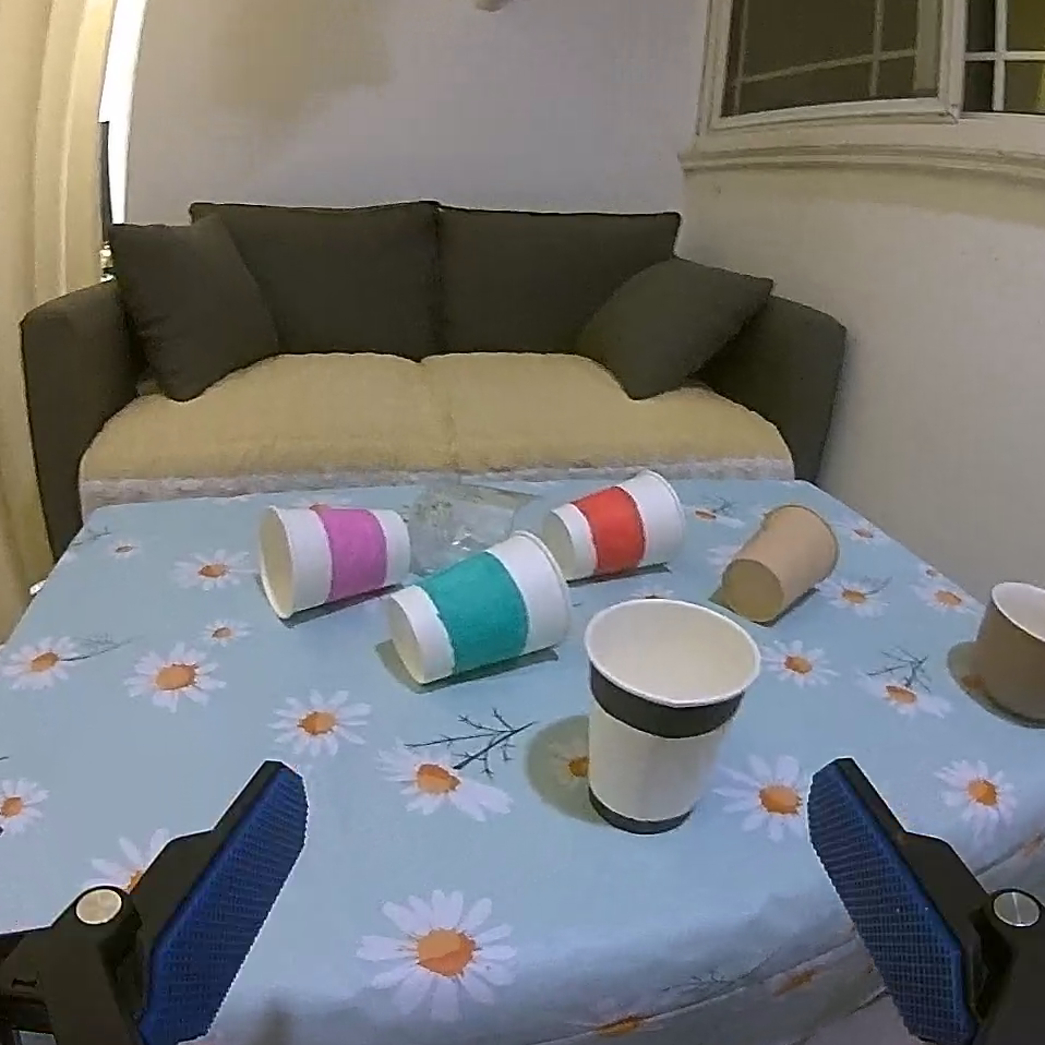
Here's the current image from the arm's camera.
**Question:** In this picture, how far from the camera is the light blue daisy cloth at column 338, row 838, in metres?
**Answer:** Around 0.272m.

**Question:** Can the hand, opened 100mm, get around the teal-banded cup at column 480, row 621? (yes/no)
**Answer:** Yes.

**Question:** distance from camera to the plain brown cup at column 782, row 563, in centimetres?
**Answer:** Around 45.3cm.

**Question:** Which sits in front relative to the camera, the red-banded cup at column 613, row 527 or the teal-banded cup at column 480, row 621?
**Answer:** The teal-banded cup.

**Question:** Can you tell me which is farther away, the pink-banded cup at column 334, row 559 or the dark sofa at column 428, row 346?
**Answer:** The dark sofa.

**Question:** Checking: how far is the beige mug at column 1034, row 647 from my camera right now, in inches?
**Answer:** Around 14.0in.

